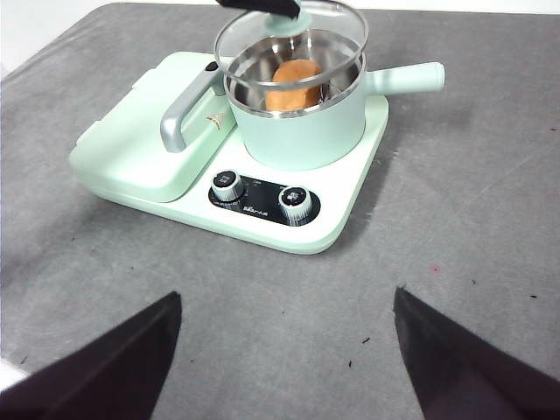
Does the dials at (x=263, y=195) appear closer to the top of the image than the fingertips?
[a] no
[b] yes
b

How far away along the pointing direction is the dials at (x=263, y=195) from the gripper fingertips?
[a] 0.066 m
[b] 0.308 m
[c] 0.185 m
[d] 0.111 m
b

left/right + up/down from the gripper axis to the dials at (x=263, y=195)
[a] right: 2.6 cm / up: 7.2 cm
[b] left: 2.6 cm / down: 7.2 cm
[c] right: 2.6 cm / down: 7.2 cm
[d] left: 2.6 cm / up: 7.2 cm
b

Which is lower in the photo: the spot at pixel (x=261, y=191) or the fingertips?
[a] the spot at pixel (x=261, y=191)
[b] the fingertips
b

